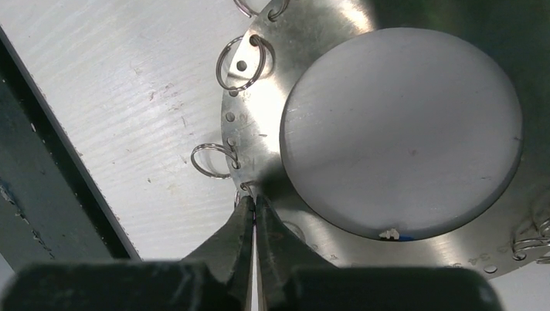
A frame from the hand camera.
Find the distance between the surface at (59, 1) and the camera. -> 150 mm
Please compute the straight-line distance between the surface at (511, 107) and the dark strip seen at (7, 167). -> 284 mm
distance camera the surface at (534, 54) -> 108 mm
